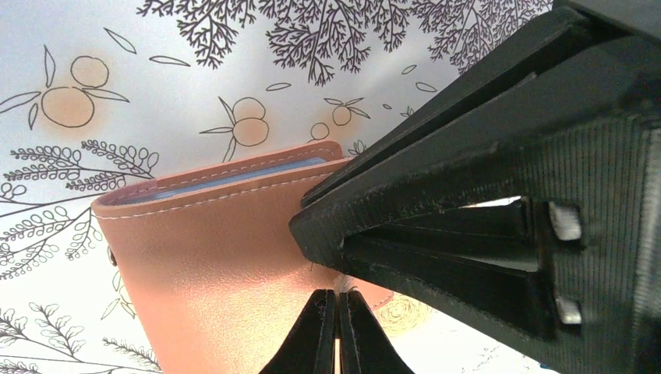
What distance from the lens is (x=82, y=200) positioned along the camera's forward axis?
3.78 inches

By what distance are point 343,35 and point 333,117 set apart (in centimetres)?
2.5

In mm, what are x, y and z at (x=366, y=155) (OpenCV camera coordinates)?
(9, -8, 87)

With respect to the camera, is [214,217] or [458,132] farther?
[214,217]

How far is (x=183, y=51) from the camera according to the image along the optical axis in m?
0.092

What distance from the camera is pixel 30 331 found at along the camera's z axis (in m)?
0.104

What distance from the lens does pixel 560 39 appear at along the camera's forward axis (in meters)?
0.062

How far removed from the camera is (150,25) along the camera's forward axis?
0.087 m

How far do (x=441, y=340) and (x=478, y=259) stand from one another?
0.330ft

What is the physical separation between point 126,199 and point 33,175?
2.4 cm

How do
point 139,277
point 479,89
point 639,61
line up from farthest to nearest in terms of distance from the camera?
point 139,277
point 479,89
point 639,61

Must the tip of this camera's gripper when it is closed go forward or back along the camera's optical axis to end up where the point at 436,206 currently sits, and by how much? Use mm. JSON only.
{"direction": "back", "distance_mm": 31}

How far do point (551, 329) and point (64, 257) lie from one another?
0.422 feet

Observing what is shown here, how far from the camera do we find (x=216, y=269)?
9.6 cm

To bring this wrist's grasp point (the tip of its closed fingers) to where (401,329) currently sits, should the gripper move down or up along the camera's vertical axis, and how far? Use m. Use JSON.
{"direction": "down", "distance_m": 0.033}

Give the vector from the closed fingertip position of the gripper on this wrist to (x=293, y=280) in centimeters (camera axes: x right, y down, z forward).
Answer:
(-1.4, -0.5, 1.1)

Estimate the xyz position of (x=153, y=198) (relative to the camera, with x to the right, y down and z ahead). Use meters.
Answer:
(-0.051, 0.004, 0.096)

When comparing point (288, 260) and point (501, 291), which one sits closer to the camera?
point (501, 291)

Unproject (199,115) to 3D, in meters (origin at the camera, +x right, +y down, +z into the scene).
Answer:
(-0.039, -0.021, 0.099)

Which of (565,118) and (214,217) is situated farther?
(214,217)

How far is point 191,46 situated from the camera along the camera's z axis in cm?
9.2

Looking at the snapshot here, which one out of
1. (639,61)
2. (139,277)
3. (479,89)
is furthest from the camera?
(139,277)

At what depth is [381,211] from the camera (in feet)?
0.241

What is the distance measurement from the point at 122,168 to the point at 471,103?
3.72 inches

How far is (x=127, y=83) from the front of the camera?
0.090 m

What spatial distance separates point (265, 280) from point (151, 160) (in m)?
0.049

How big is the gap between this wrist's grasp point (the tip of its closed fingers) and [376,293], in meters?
0.039
